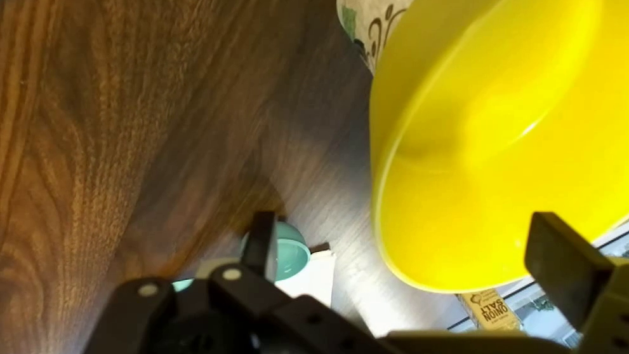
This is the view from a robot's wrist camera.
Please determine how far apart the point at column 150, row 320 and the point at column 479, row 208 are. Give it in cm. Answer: They're about 19.9 cm apart.
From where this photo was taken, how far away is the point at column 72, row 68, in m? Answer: Roughly 0.266 m.
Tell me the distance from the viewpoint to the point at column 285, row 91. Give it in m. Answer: Maybe 0.327 m.
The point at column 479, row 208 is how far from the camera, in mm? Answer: Its depth is about 252 mm.
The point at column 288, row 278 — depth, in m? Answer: Depth: 0.453 m.
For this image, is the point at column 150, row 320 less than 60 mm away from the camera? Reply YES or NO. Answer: NO.
